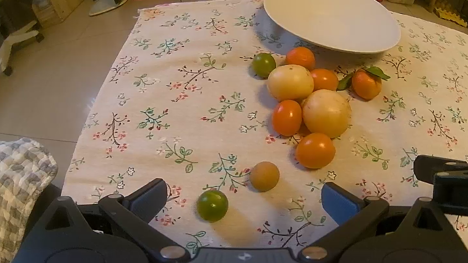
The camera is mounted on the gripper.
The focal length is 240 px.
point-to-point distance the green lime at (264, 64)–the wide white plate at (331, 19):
18 centimetres
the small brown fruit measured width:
3 centimetres
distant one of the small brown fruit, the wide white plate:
the wide white plate
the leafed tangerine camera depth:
25 centimetres
